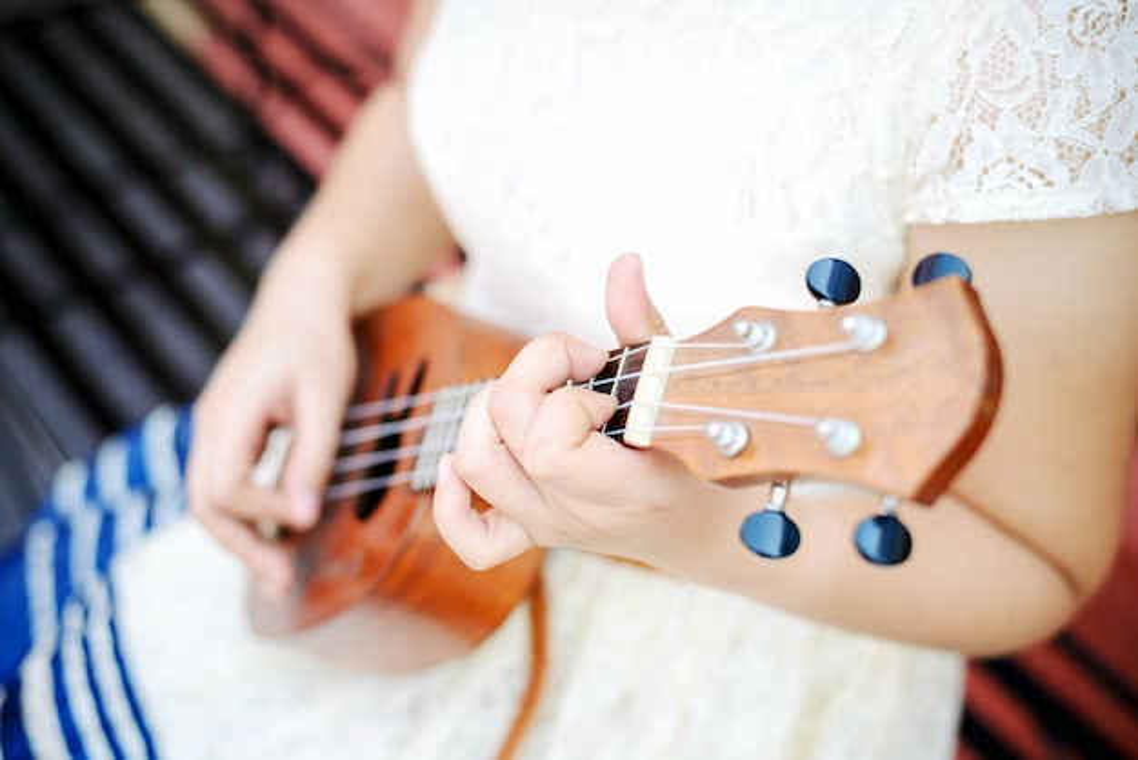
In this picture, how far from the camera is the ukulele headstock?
Approx. 52 centimeters.
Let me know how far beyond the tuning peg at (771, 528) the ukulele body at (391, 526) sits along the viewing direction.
Approx. 24 centimeters.
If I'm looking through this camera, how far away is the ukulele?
Approx. 57 centimeters.
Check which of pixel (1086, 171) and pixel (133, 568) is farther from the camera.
Pixel (133, 568).
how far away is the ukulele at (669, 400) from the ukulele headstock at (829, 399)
Approx. 7 centimeters.
